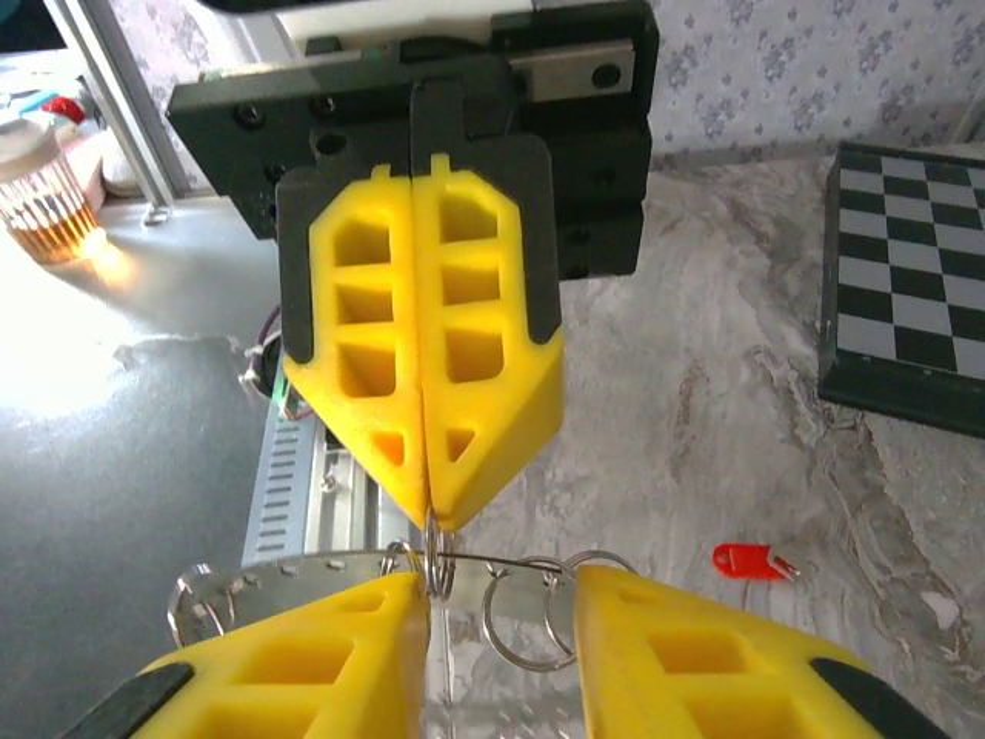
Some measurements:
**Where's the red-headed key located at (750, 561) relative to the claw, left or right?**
Right

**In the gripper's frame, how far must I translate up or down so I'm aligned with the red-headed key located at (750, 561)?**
Down 19.4 centimeters

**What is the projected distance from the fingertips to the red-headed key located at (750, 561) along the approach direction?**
21.6 centimeters

